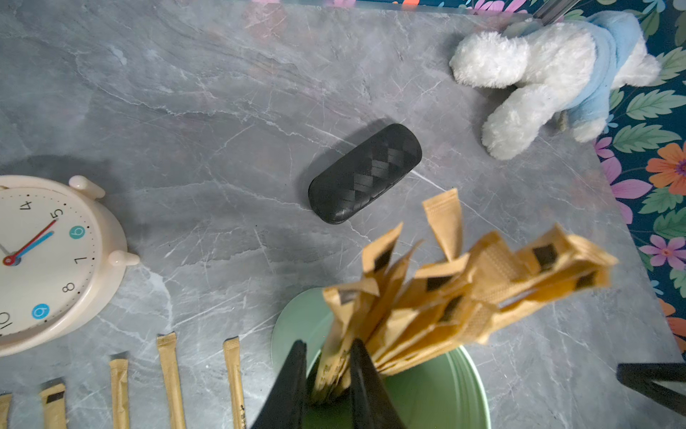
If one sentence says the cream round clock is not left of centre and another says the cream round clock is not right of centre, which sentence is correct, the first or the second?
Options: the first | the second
the second
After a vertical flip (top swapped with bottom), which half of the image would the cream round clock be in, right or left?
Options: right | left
left
